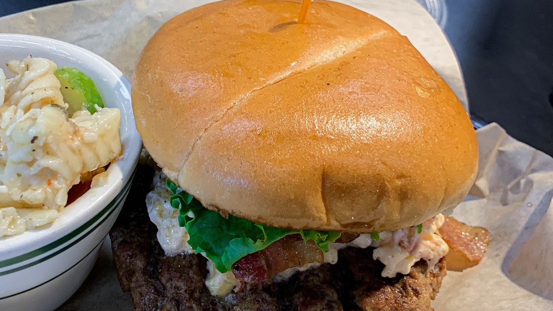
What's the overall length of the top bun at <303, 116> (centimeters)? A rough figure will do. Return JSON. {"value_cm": 12}
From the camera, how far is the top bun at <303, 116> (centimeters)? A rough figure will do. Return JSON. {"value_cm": 34}
